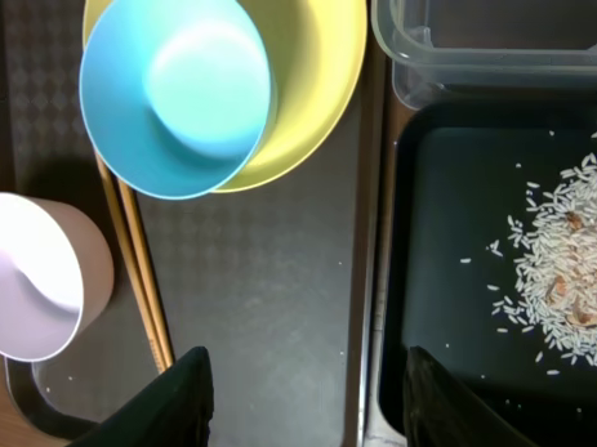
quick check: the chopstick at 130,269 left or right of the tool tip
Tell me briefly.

Relative to my fingers, the chopstick at 130,269 is on my left.

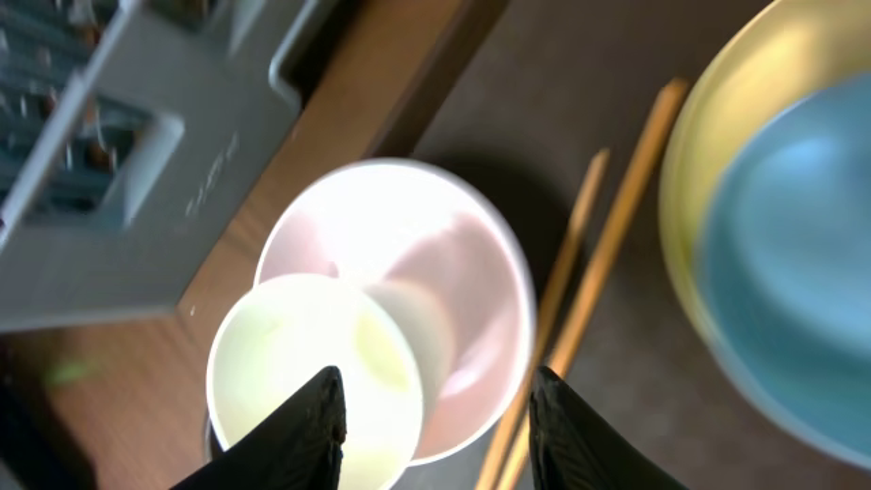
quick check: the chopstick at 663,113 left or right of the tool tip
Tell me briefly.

Relative to my fingers, the chopstick at 663,113 is on my right.

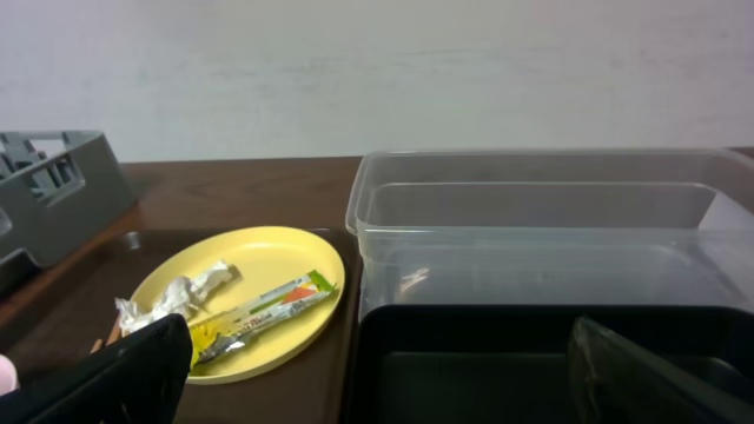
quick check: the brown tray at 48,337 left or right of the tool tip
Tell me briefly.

Relative to my fingers, the brown tray at 48,337 is on my left.

